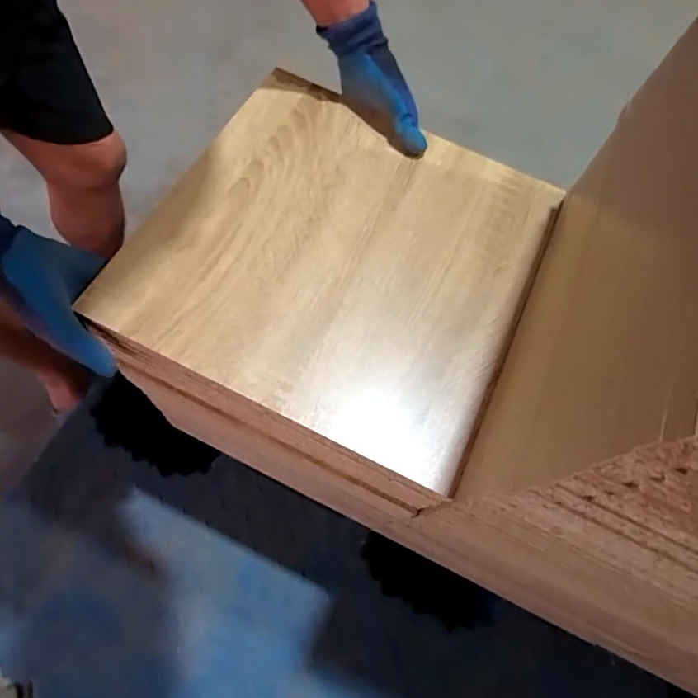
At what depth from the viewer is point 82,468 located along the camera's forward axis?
2.553 ft

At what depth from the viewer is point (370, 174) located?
523 mm

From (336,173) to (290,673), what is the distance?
27.23 inches

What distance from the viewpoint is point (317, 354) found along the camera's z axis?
16.91 inches

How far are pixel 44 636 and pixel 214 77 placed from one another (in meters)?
1.43

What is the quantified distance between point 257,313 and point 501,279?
0.24 meters

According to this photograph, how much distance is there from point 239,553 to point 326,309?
1.644 ft

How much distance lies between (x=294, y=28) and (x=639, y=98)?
51.37 inches

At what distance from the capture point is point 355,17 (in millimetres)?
493

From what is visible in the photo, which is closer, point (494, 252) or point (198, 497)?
point (494, 252)

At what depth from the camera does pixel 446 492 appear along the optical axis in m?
0.40

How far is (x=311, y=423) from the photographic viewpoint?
0.40 m

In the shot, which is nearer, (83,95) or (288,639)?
(83,95)

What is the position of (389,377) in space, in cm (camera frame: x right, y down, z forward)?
(3.6, 2.6, 43.0)

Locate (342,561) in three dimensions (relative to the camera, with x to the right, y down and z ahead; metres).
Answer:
(-0.010, 0.337, 0.760)

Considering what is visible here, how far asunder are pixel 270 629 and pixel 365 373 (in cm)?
51.7

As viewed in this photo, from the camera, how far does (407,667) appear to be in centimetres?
71.4

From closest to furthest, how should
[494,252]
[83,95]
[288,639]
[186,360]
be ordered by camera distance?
[186,360]
[494,252]
[83,95]
[288,639]

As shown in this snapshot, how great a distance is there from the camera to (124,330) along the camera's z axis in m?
0.42

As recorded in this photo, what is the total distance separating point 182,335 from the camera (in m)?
0.42

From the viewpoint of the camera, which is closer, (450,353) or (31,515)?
(450,353)

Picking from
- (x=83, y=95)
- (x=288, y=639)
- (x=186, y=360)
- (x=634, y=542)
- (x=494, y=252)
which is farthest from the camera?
(x=288, y=639)

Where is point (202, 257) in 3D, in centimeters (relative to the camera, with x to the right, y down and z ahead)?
(-14.1, -8.8, 46.1)
